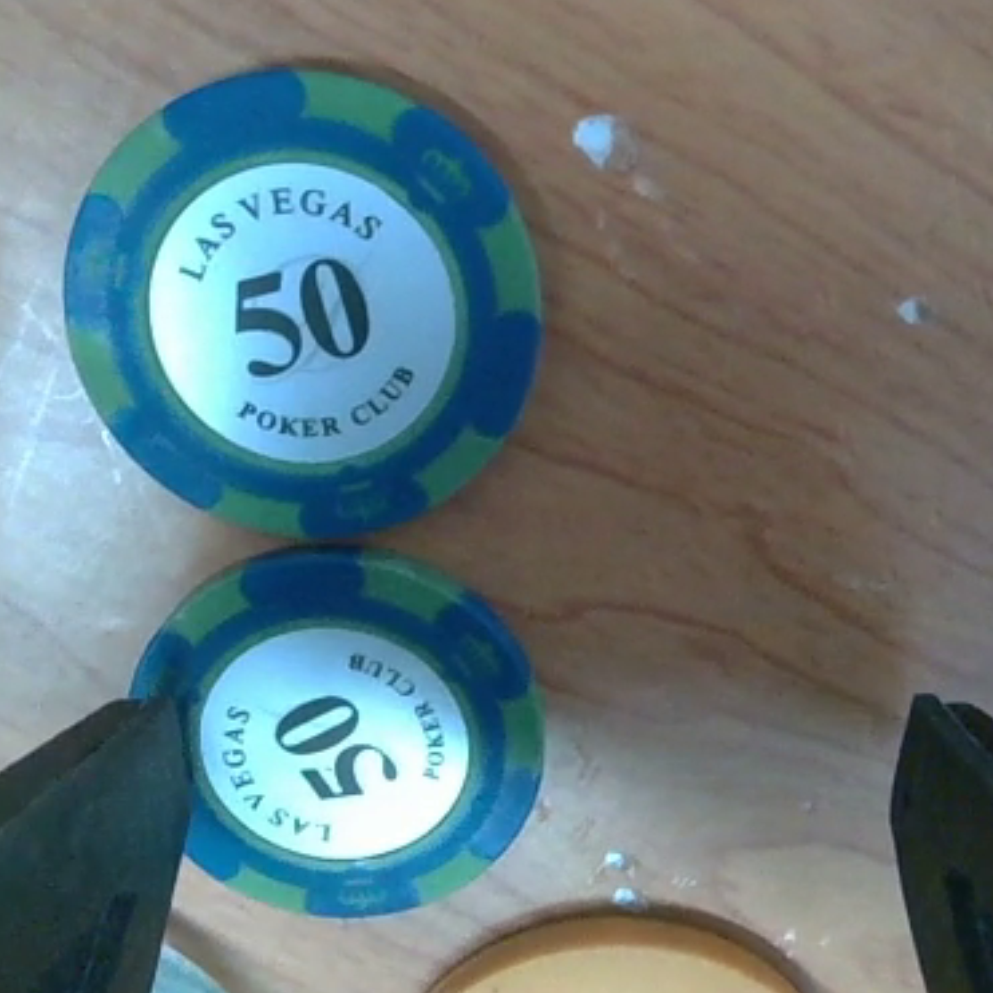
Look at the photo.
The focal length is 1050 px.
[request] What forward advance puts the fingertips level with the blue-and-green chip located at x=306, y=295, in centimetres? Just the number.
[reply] 1
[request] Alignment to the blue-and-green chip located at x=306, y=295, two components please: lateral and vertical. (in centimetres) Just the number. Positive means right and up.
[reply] [-2, +4]
